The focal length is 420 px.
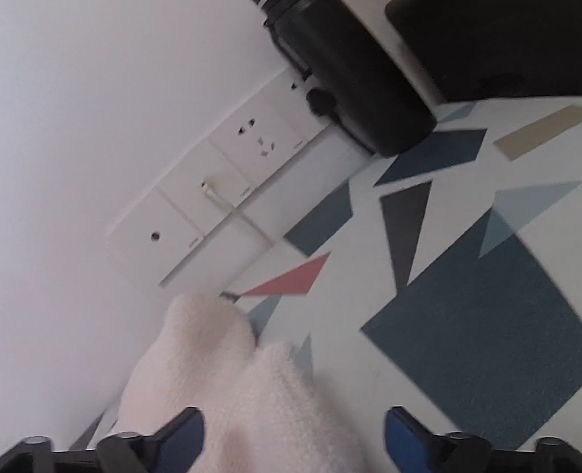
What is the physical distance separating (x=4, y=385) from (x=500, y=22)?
0.77m

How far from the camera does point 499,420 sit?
0.14 m

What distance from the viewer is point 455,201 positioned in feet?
0.98

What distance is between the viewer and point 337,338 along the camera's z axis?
268mm

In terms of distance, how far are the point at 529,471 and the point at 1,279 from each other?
1.992 ft

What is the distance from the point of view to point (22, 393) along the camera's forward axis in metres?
0.51

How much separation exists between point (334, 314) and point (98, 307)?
35.7 centimetres

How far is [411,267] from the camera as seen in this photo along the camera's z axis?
27.3 cm

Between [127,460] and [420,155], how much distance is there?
1.319 feet

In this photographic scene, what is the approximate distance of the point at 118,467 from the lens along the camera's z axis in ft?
0.23

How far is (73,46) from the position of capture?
0.45 metres

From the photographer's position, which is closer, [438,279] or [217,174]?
[438,279]

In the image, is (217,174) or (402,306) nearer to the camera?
(402,306)

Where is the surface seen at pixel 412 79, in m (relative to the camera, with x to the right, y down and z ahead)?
(0.158, -0.213, 0.524)

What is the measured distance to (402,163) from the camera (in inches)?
17.23

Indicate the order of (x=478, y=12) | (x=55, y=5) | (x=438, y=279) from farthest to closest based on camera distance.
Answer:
(x=55, y=5), (x=478, y=12), (x=438, y=279)

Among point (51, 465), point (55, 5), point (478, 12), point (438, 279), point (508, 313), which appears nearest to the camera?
point (51, 465)

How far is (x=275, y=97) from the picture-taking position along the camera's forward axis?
1.663 feet

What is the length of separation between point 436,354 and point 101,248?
1.440ft

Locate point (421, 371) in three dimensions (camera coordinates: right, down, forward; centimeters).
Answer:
(6.4, 6.4, 19.3)

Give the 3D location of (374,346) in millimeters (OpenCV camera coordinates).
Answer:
(49, 62, 236)

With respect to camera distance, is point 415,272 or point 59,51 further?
point 59,51

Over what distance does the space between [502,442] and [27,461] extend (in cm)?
15.4
